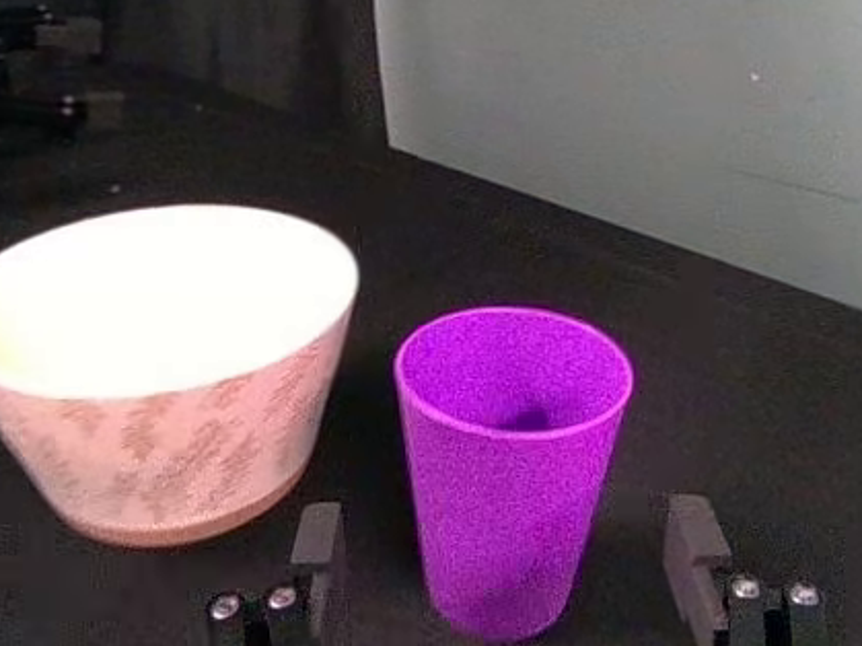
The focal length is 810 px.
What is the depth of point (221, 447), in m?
0.24
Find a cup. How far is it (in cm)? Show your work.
Position in the image: (513, 391)
Edges: (442, 614), (534, 308)
Size in the image = sqrt((534 - 442)^2 + (614 - 308)^2) = 320 px
Real size: about 9.7 cm
Depth = focal length * real size / size in the image = 810 * 9.7 / 320 = 24.6 cm
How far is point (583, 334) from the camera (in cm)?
24.4
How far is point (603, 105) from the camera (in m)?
0.85
